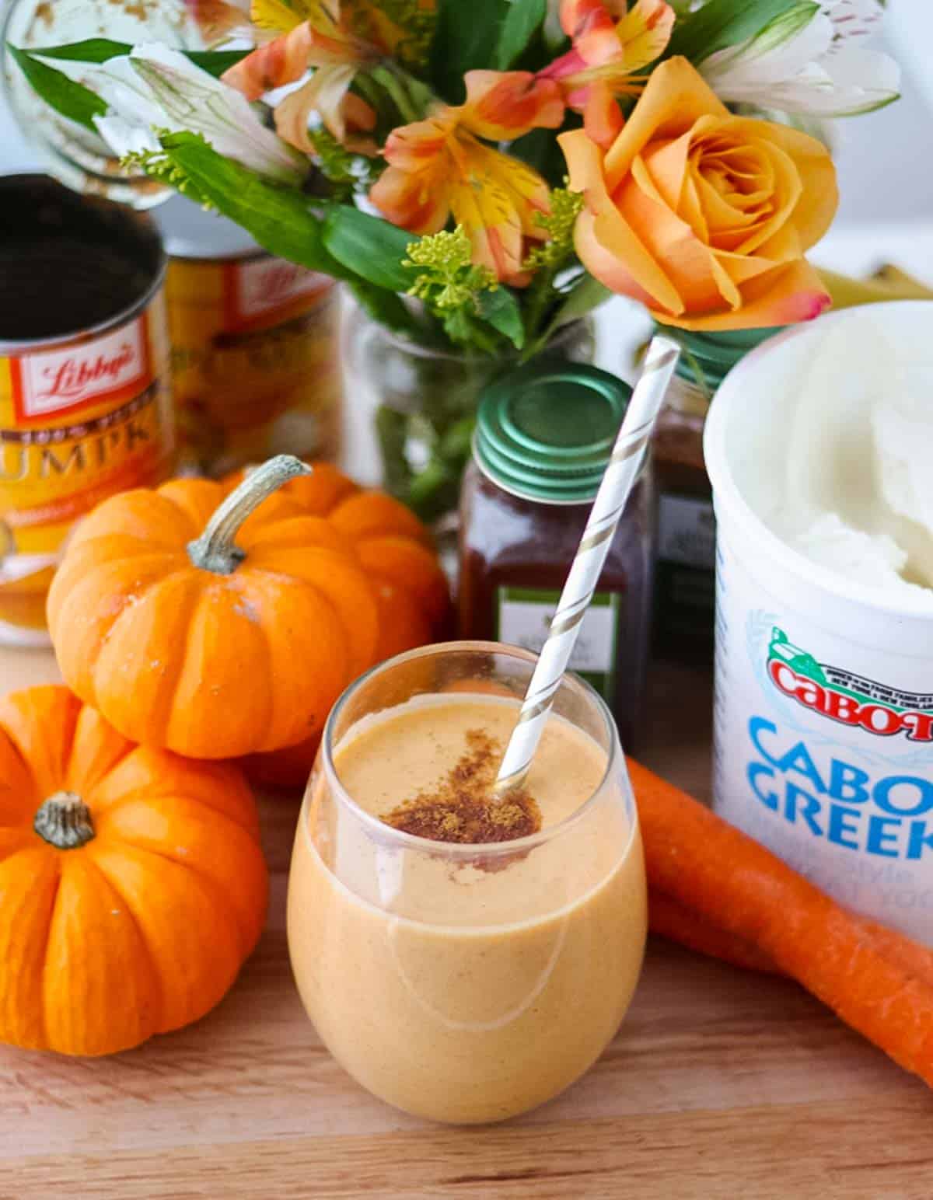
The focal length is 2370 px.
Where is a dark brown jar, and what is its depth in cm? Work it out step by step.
Pixel: (548, 526)
Edges: (526, 368), (627, 745)
Apparent size = √((627 - 526)² + (745 - 368)²) = 390 px
True size ≈ 10.5 cm
Depth = focal length × true size / apparent size = 2370 × 10.5 / 390 = 63.8 cm
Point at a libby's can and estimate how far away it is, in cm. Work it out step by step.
Pixel: (246, 346)
Edges: (191, 202), (280, 451)
Apparent size = √((280 - 191)² + (451 - 202)²) = 264 px
True size ≈ 8.2 cm
Depth = focal length × true size / apparent size = 2370 × 8.2 / 264 = 73.6 cm
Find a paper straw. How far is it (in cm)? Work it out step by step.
Pixel: (588, 560)
Edges: (502, 794), (668, 341)
Apparent size = √((668 - 502)² + (794 - 341)²) = 482 px
True size ≈ 11.3 cm
Depth = focal length × true size / apparent size = 2370 × 11.3 / 482 = 55.6 cm
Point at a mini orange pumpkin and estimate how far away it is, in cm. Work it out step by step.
Pixel: (239, 606)
Edges: (55, 650), (434, 559)
Apparent size = √((434 - 55)² + (650 - 559)²) = 390 px
True size ≈ 10.2 cm
Depth = focal length × true size / apparent size = 2370 × 10.2 / 390 = 62.0 cm
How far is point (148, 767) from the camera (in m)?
0.617
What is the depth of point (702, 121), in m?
0.569
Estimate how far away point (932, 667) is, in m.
0.559
